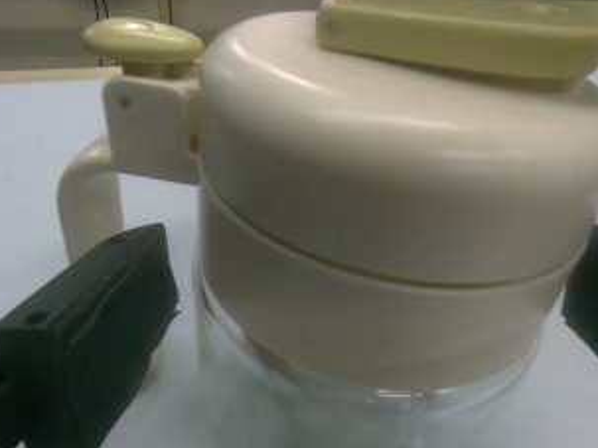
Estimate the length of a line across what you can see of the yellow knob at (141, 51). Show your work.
Physical span ≈ 1.0 cm
Endpoints: (138, 75), (146, 21)
Apparent span = √((146 - 138)² + (75 - 21)²) = 55 px
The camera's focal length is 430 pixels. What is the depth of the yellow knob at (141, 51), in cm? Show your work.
Depth = focal length · physical span / apparent span = 430 · 1.0 / 55 = 7.8 cm
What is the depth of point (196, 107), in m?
0.080
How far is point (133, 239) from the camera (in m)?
0.079
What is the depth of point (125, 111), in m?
0.081
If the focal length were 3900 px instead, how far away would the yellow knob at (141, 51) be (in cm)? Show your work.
Depth = focal length · physical span / apparent span = 3900 · 1.0 / 55 = 70.9 cm
